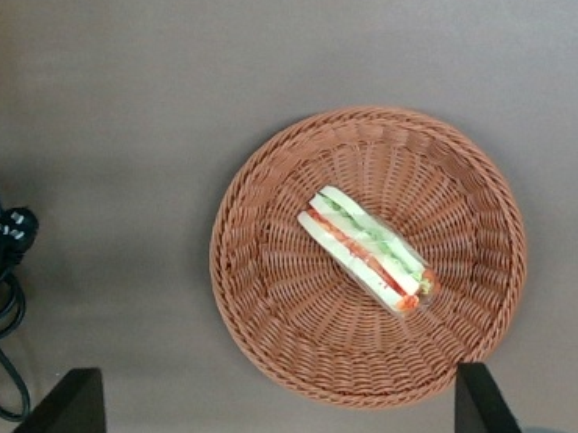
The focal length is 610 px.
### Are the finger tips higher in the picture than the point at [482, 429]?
yes

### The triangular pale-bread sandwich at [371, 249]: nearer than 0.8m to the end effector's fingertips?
yes

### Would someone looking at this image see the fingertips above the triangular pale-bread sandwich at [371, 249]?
no

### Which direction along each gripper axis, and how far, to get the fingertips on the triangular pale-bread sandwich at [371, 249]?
0.026m right / 0.071m down / 0.343m forward

